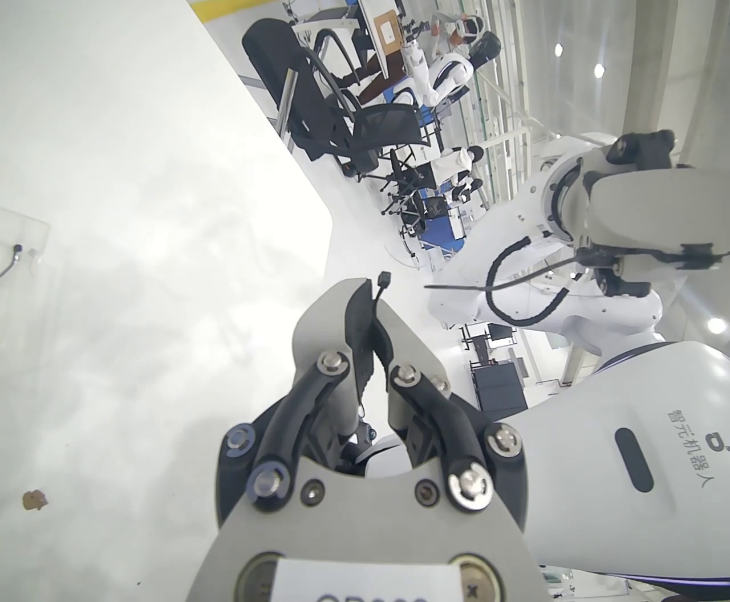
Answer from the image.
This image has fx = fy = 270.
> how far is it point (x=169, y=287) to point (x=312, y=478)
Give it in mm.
270
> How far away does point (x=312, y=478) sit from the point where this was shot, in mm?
63
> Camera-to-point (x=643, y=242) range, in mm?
94
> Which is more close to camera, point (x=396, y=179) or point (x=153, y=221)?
point (x=153, y=221)
